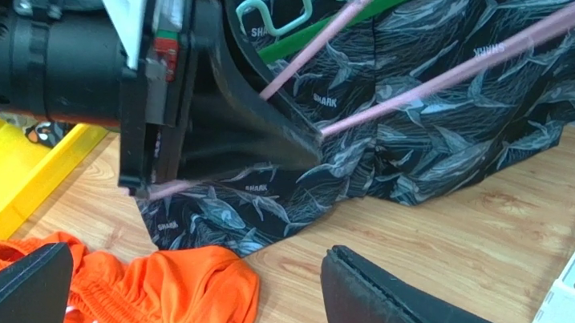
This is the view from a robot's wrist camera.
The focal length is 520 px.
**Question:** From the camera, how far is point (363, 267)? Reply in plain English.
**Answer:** The z-distance from the camera to point (363, 267) is 0.123m.

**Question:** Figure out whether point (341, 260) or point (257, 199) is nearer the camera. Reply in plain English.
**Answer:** Out of point (257, 199) and point (341, 260), closest to the camera is point (341, 260).

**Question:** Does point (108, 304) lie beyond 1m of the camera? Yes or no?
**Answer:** no

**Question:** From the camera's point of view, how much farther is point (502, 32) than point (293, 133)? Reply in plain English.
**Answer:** The distance from the camera to point (502, 32) exceeds that to point (293, 133) by 0.240m.

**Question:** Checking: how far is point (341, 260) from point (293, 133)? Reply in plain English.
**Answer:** The 3D distance between point (341, 260) and point (293, 133) comes to 0.136m.

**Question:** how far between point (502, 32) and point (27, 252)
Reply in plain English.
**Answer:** The direct distance between point (502, 32) and point (27, 252) works out to 0.539m.

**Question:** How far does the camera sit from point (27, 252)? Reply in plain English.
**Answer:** Measured from the camera, point (27, 252) is 0.560m away.

